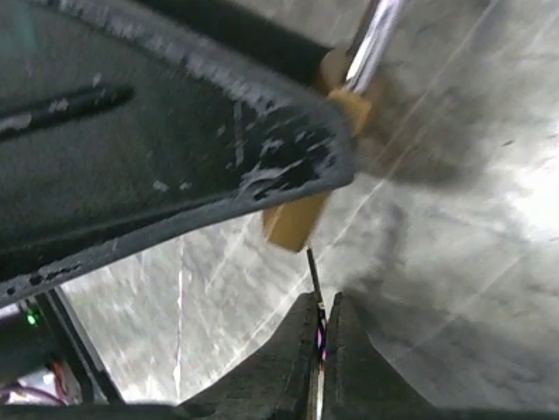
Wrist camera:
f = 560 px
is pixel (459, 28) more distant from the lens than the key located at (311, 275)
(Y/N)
N
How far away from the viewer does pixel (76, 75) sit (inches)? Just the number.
3
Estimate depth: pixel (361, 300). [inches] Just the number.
6
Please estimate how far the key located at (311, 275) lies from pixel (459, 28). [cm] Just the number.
8
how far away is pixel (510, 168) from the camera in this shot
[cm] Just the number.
10
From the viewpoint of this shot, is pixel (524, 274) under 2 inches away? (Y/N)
N
